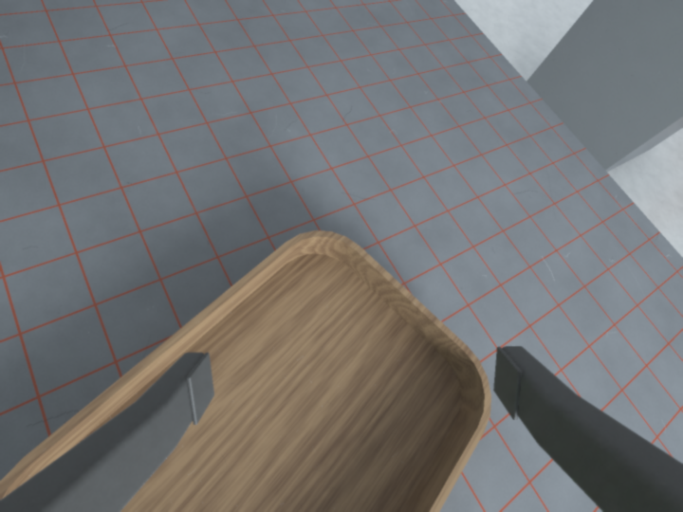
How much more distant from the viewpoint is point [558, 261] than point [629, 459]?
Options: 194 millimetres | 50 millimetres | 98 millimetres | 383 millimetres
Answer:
194 millimetres
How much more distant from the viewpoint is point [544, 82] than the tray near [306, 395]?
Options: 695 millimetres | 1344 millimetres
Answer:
1344 millimetres
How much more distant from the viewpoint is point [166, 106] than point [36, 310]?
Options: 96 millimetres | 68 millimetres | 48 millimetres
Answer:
68 millimetres
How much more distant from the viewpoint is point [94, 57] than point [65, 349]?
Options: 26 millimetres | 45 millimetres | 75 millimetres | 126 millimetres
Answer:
75 millimetres
